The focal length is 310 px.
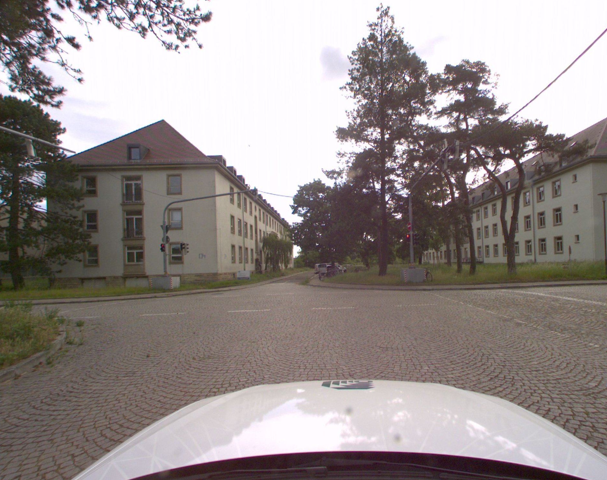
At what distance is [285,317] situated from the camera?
9.29 metres

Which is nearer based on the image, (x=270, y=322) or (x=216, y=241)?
(x=270, y=322)

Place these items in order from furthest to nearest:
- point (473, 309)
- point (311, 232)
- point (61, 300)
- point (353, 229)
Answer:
point (311, 232), point (353, 229), point (61, 300), point (473, 309)

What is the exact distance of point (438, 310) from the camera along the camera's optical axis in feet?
30.3

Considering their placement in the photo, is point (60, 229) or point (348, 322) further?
point (60, 229)

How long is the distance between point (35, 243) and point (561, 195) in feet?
175

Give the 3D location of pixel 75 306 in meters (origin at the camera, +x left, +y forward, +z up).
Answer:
(10.50, 15.96, -3.15)

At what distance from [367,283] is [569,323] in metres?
15.2

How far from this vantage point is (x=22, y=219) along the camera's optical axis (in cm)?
3053

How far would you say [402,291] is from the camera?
55.8 ft

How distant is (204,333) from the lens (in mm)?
7781

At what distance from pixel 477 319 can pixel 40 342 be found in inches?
386

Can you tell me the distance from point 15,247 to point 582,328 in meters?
34.5

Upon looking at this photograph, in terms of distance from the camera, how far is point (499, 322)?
705 cm

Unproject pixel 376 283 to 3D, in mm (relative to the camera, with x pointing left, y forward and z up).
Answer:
(-5204, 21463, -3038)

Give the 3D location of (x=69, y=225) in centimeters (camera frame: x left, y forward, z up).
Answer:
(2124, 3205, 118)

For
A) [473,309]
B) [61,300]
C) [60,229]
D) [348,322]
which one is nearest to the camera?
[348,322]

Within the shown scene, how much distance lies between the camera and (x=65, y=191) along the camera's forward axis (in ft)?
97.3

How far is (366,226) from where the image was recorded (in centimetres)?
2549

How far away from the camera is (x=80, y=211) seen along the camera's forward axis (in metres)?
34.6

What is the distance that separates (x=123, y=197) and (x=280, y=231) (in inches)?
1677

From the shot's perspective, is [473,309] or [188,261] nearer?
[473,309]

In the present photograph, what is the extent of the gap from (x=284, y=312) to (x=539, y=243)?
43250 mm
